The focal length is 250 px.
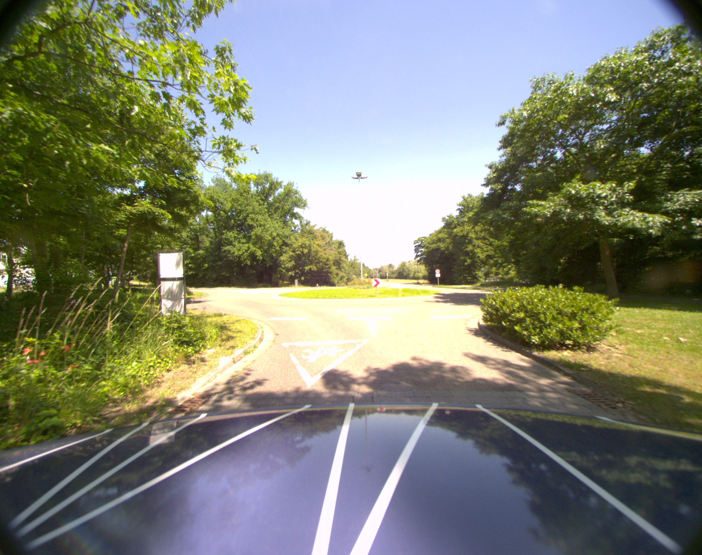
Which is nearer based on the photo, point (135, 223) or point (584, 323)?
point (584, 323)

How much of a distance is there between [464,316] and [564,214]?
488 cm

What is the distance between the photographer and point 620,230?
8.27m

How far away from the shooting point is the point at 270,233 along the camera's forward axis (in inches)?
1370

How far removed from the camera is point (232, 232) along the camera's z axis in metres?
36.8

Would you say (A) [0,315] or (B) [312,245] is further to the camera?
(B) [312,245]

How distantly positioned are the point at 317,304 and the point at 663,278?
1900 centimetres

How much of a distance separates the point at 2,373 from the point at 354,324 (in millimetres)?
7009

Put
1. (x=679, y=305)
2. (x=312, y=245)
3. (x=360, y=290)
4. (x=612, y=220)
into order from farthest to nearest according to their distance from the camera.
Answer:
(x=312, y=245) > (x=360, y=290) > (x=679, y=305) > (x=612, y=220)

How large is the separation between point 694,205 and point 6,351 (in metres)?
18.2

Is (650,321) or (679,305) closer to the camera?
(650,321)

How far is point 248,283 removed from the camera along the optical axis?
3957 centimetres

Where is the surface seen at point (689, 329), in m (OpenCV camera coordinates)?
(8.69, 1.27, 6.35)

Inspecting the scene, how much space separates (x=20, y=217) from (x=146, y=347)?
2.69 m

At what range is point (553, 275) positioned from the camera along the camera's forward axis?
65.9ft

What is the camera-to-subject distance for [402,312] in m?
10.5

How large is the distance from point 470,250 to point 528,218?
2750 centimetres

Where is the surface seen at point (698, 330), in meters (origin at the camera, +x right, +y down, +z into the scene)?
(8.74, 1.27, 6.22)

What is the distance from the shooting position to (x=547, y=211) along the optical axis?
861cm

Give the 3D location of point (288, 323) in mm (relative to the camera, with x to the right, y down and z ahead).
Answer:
(-2301, 1547, 8927)

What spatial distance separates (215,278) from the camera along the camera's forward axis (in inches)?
1773

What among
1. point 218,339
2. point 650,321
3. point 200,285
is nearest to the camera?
point 218,339

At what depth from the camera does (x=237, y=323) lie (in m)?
8.38
